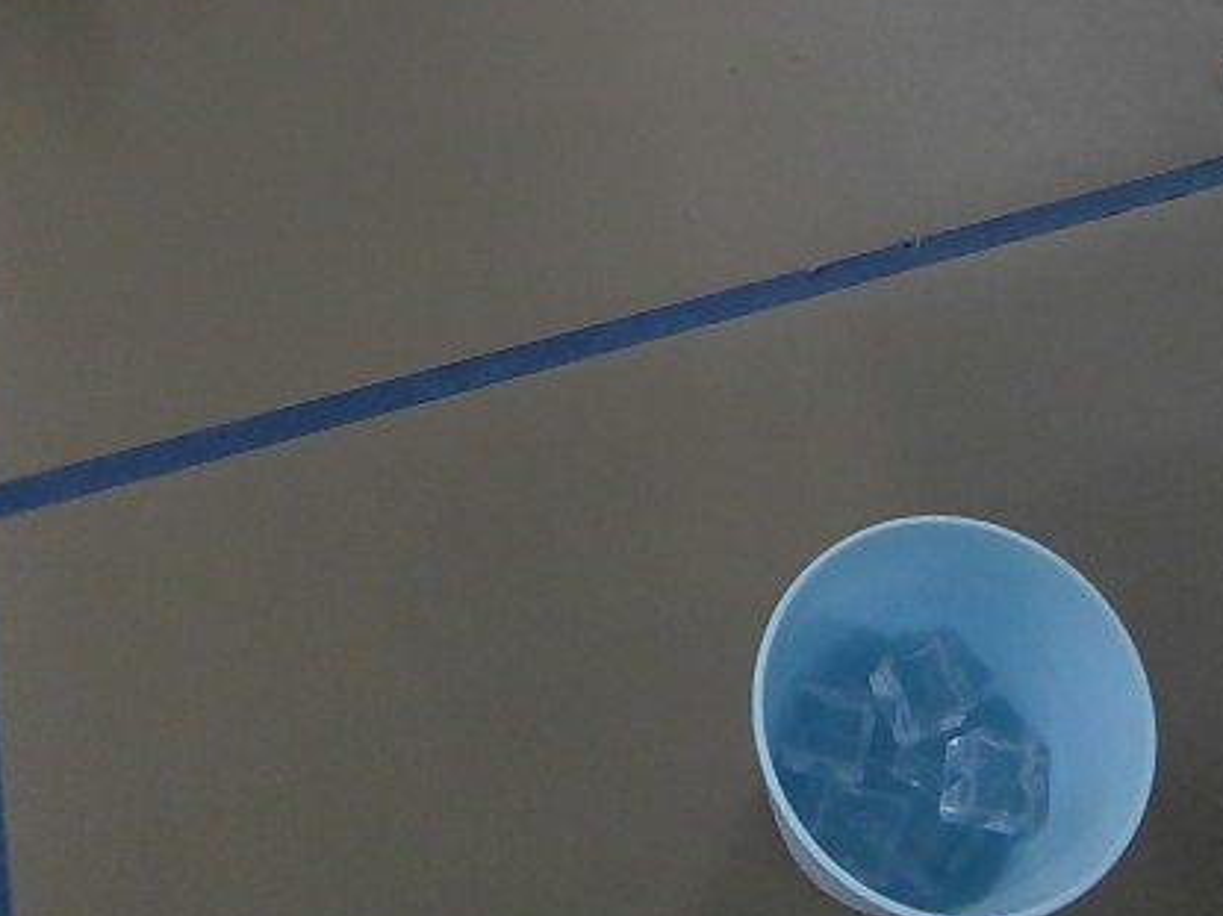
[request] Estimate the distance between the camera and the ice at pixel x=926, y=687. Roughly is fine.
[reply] Approximately 31 centimetres.
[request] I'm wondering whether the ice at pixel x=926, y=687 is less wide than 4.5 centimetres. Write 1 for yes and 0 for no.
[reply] 1
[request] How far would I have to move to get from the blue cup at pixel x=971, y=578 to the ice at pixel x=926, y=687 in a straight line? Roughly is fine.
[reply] Approximately 4 centimetres.
